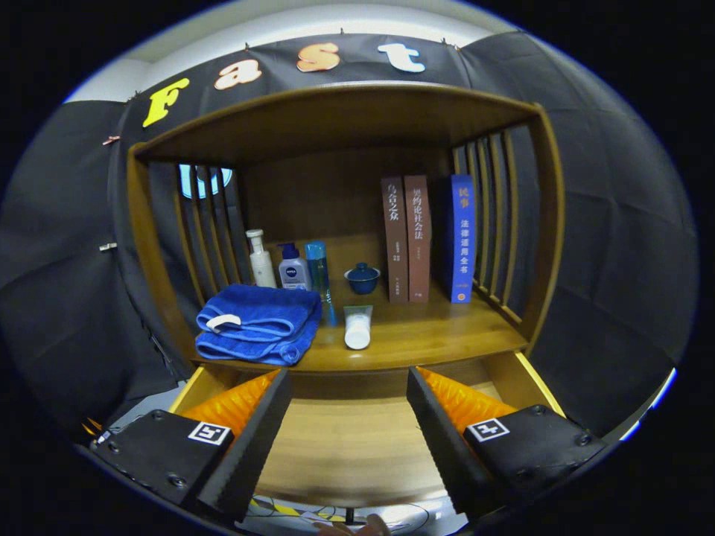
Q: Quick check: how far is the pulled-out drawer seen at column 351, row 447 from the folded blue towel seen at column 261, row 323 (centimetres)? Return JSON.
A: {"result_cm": 25.1}
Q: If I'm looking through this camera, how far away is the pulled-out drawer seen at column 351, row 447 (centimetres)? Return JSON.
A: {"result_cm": 25.7}
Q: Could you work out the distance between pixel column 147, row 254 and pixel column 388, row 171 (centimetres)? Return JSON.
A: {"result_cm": 51.6}
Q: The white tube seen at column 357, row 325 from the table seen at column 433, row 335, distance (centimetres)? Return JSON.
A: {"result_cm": 11.9}
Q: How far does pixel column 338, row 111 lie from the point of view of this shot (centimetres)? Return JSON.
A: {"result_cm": 25.2}
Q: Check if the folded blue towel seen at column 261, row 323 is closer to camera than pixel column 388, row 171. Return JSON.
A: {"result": true}
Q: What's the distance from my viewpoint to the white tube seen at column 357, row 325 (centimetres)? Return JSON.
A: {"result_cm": 34.2}
